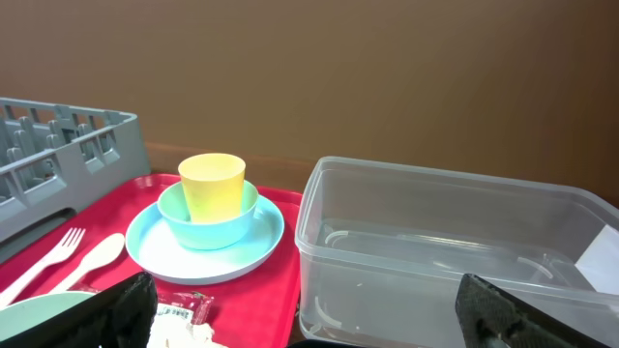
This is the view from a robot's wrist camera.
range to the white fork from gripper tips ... 14.6 inches
